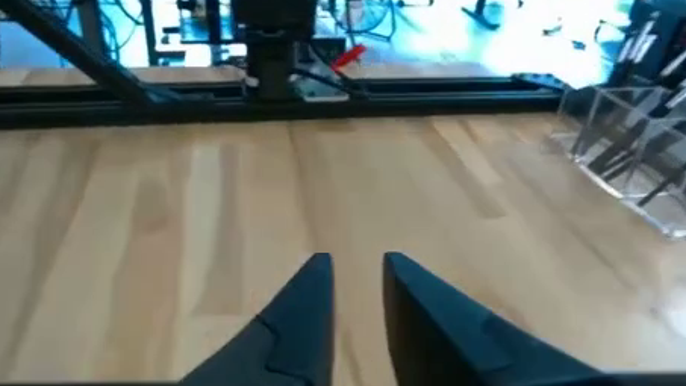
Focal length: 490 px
Operator: I need to know which is nearer the camera, the surface at (676, 314) or the surface at (179, 43).
Robot: The surface at (676, 314), by the look of it.
Operator: How much depth separates the surface at (668, 320) from the surface at (568, 209)? A rough figure will do.
Robot: Around 10 centimeters, I think.
Operator: For the surface at (241, 354) and the surface at (421, 264), whose distance to the camera is larger?
Robot: The surface at (421, 264), I'd say.
Operator: Guess how far the surface at (550, 115) is from the lens. A rough figure will do.
Robot: Estimated at 60 centimeters.
Operator: How far is the surface at (668, 320) to the surface at (179, 43)? A rough figure will do.
Robot: approx 287 centimeters
Operator: Can you estimate how far the surface at (241, 354) is from the surface at (676, 314)? A rough figure will do.
Robot: That's roughly 36 centimeters.
